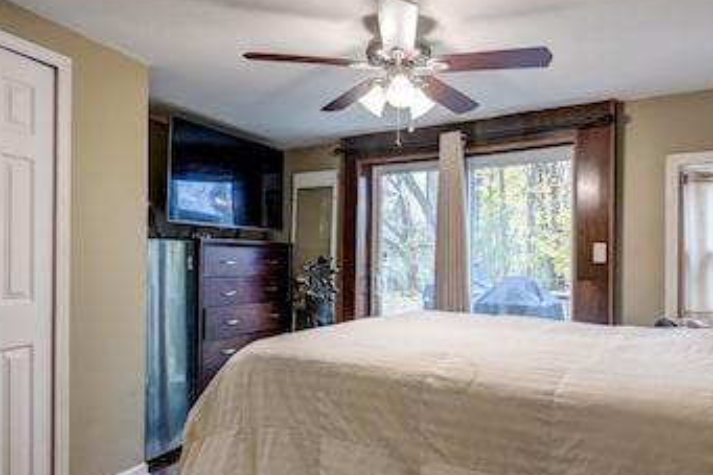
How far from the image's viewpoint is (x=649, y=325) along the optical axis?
121 inches

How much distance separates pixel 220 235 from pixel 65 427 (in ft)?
7.05

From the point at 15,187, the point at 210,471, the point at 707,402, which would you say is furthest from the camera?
the point at 15,187

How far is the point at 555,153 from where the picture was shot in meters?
3.61

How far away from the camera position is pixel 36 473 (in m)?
2.45

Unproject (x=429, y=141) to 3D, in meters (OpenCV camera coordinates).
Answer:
(0.63, -0.78, 4.08)

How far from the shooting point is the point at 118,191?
113 inches

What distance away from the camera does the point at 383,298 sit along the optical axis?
446cm

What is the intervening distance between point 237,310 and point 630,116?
3.19 meters

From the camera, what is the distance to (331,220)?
471cm

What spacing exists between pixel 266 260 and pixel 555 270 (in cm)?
237

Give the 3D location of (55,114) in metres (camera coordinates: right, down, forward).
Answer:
(-1.41, -0.58, 2.56)

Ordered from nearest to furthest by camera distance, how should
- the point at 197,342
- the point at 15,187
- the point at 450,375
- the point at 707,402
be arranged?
the point at 707,402, the point at 450,375, the point at 15,187, the point at 197,342

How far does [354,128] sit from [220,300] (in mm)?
1751

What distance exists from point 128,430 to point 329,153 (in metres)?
2.79

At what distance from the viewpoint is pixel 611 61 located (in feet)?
8.59

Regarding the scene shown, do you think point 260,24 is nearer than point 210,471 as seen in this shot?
No

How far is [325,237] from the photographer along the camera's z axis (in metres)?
4.75

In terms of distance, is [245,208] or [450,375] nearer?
[450,375]

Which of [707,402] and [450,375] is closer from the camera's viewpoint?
[707,402]

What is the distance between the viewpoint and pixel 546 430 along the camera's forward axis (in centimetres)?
121

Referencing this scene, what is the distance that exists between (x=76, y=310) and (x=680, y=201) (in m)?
3.51

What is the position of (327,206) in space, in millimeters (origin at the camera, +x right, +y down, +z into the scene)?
(-236, -287, 4768)
